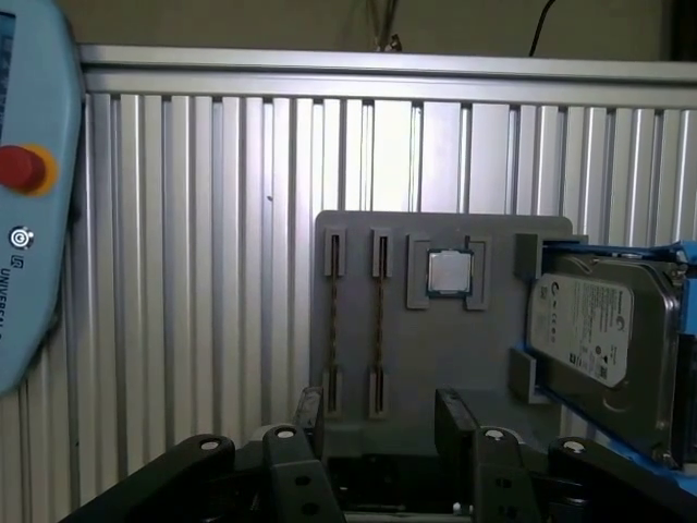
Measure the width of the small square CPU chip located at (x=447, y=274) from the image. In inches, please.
1.3
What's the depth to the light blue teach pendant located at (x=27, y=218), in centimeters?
30.8
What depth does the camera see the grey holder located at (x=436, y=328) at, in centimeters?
34.7
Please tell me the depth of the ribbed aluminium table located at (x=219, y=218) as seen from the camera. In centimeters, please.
34.5
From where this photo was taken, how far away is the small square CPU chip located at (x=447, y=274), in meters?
0.332
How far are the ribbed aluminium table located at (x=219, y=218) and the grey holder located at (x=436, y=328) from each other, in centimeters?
19.5
